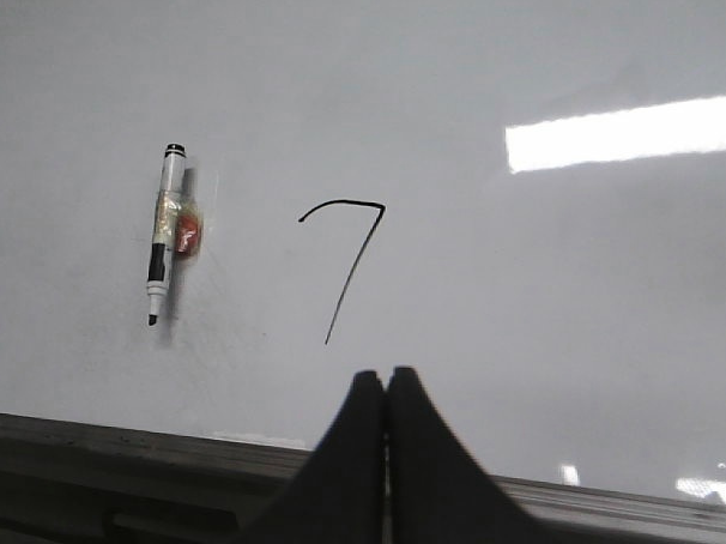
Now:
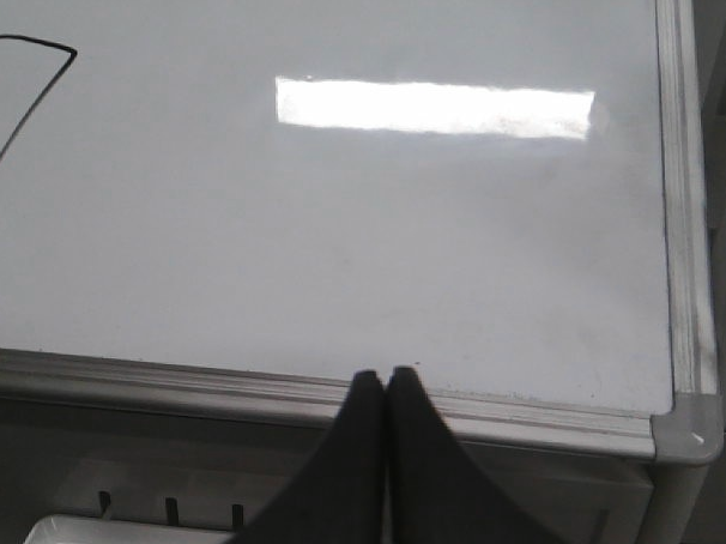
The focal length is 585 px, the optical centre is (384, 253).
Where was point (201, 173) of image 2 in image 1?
[494, 298]
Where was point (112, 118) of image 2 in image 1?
[415, 258]
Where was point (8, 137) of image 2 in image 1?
[342, 284]
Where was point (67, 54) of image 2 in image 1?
[377, 210]
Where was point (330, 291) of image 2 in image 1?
[633, 406]
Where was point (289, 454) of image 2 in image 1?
out of view
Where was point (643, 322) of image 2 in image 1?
out of view
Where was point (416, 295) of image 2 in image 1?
out of view
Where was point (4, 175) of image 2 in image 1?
[343, 315]
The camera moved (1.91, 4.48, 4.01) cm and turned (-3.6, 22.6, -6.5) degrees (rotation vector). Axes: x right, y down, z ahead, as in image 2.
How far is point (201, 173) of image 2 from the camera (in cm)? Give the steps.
In image 1: (494, 298)
Lens distortion: small
With the camera's turn undone = (494, 298) rotated by (3.6, -22.6, 6.5) degrees = (257, 260)
Parallax in y = 260 − 173 = 87 px
Pixels from centre = 260 − 253 = 7 px
Depth = (focal length × move down − pixels from centre × move ahead) / parallax = (585 × 4.48 − 7 × 4.01) / 87 = (2620.8 − 28.07) / 87 = 2592.73 / 87 = 29.8 cm
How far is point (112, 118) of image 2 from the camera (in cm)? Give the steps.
In image 1: (415, 258)
Lens distortion: small
With the camera's turn undone = (415, 258) rotated by (3.6, -22.6, 6.5) degrees = (178, 210)
Parallax in y = 210 − 118 = 92 px
Pixels from centre = 210 − 253 = -43 px
Depth = (focal length × move down − pixels from centre × move ahead) / parallax = (585 × 4.48 − (-43) × 4.01) / 92 = (2620.8 − (-172.43)) / 92 = 2793.23 / 92 = 30.4 cm
